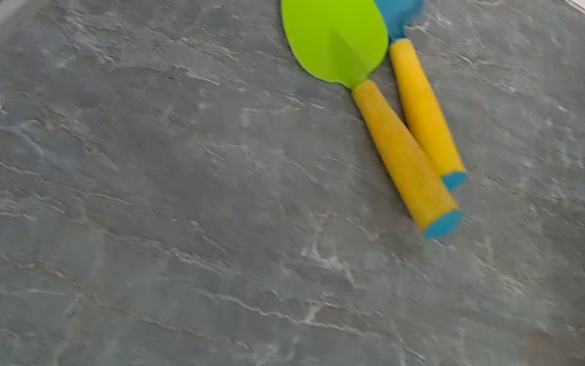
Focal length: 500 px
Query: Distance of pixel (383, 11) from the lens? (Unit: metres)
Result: 0.354 metres
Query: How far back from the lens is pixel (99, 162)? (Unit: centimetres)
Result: 27.6 centimetres
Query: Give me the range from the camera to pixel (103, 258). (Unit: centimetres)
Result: 26.0 centimetres
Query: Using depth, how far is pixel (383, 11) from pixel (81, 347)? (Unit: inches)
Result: 10.5 inches
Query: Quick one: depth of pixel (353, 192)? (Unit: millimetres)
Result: 306 millimetres
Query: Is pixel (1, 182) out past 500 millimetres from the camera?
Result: nope
